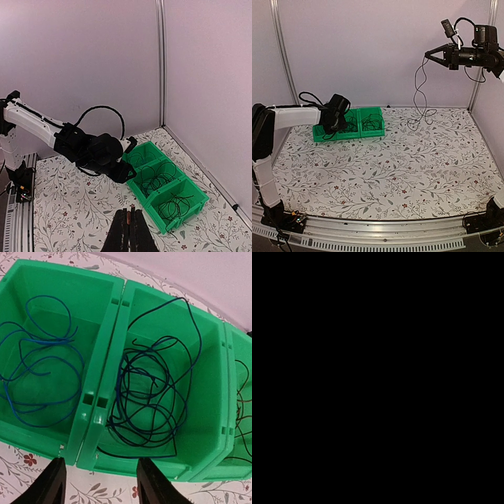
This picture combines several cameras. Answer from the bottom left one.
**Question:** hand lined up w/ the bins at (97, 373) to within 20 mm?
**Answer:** No.

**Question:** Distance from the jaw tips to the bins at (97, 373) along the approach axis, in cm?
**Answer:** 5.2

